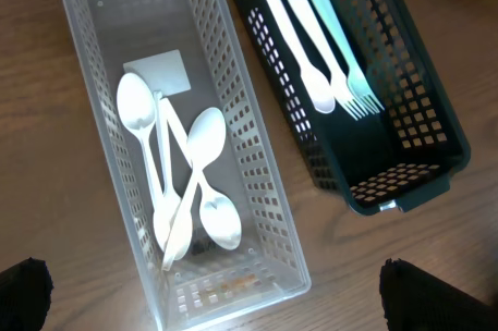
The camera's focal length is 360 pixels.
What is the distance that the fingertips are from the black basket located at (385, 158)? 34.8 cm
